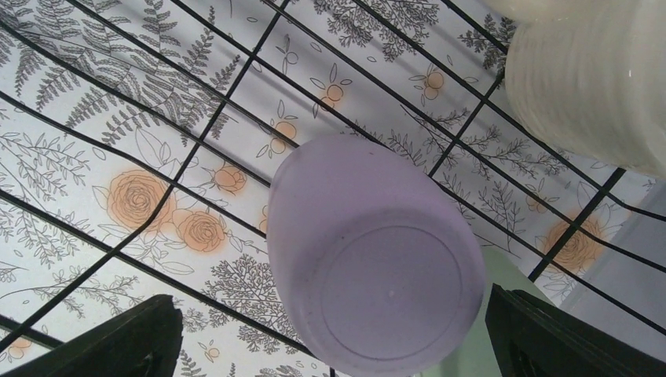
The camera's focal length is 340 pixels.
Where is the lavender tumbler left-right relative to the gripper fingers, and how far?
8 mm to the right
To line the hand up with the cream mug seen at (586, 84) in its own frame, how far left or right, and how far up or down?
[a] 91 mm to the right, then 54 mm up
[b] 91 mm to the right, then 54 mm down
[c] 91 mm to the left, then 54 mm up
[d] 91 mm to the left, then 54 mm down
[a]
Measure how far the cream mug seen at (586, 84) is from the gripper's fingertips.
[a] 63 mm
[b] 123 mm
[b]
